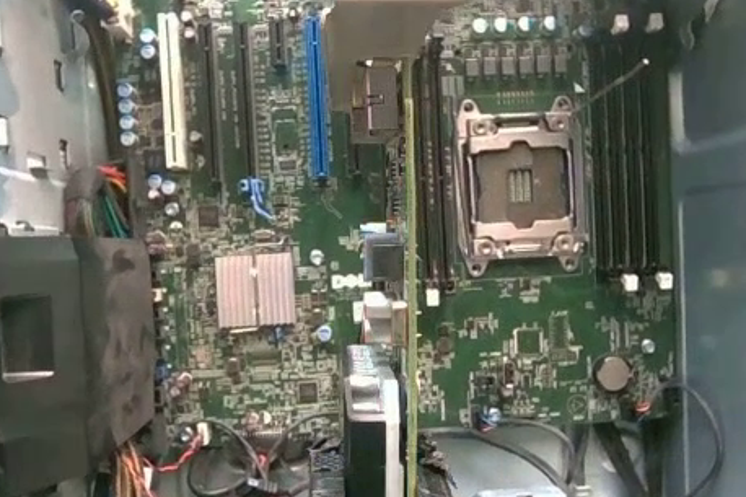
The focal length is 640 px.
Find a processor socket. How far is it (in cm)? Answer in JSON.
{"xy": [518, 162], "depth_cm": 37.4}
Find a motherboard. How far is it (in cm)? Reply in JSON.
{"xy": [269, 214], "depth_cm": 37.3}
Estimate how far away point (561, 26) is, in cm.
37.4
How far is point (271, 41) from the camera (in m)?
0.366
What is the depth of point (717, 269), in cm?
34.1
